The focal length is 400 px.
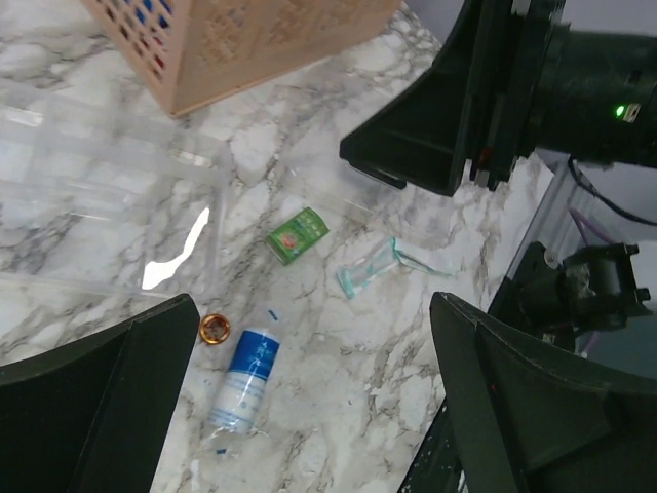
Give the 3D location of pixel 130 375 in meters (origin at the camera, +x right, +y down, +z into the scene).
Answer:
(-0.050, 0.031, 0.100)

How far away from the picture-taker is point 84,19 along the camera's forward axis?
374mm

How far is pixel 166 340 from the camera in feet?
0.400

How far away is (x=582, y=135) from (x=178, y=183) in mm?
318

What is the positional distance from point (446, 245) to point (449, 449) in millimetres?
230

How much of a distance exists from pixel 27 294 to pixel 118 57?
0.765 feet

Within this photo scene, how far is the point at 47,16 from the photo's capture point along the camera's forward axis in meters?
0.359

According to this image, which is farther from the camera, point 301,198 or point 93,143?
point 301,198

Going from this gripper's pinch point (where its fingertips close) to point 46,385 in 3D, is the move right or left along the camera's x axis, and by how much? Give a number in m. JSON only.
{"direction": "left", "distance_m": 0.044}

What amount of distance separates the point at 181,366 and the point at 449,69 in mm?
178

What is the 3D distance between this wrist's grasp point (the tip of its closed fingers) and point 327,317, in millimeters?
255

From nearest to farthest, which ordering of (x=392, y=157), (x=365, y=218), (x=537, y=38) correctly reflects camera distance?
(x=537, y=38)
(x=392, y=157)
(x=365, y=218)

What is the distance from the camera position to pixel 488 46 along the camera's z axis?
171mm

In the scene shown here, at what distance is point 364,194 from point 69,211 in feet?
0.954

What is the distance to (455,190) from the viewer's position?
0.212 metres

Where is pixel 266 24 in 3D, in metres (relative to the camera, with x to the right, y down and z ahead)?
(-0.058, -0.201, 0.353)

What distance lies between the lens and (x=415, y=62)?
1.910 feet

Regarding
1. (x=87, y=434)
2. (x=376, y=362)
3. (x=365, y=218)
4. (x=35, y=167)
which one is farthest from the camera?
(x=365, y=218)

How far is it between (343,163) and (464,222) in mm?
185

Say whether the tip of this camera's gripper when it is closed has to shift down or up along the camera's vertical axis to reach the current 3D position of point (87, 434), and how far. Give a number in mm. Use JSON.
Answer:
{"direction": "down", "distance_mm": 19}

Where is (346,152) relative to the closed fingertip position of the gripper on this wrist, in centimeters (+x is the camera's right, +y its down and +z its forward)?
(1.6, -8.0, 10.0)

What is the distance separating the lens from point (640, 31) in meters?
0.515

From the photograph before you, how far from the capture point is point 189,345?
14.2 cm

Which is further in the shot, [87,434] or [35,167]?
[35,167]

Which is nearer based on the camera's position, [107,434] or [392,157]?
[107,434]

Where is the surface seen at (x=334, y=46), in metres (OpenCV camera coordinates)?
(0.002, -0.252, 0.493)

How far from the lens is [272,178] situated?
16.41 inches
